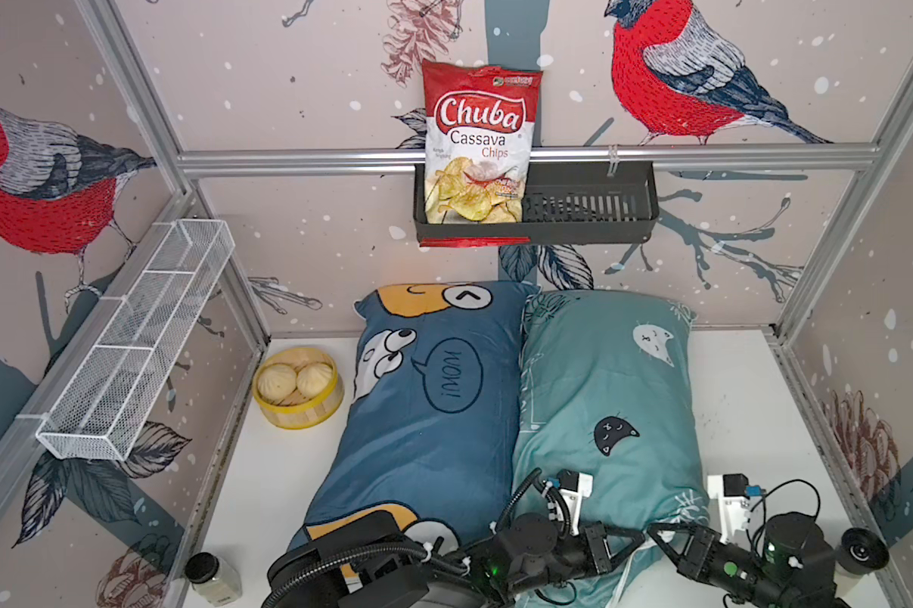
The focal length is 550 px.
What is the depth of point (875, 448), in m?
0.982
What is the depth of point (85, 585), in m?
0.773
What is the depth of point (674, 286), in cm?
120.6
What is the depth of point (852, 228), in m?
1.036
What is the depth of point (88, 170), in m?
0.778
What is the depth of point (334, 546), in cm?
50.7
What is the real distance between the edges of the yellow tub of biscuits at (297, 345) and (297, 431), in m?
0.185
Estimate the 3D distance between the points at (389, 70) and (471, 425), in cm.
58.1
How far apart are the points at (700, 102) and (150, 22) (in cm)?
85.1
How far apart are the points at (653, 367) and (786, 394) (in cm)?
37.0
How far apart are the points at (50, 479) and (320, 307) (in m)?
0.630
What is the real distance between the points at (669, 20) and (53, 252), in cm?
92.8
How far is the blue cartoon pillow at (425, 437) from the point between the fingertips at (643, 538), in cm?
36.7
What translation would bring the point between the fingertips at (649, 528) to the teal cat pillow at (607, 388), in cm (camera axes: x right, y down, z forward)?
-3.1, -19.5, 13.8
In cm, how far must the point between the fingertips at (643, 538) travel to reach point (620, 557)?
5.3
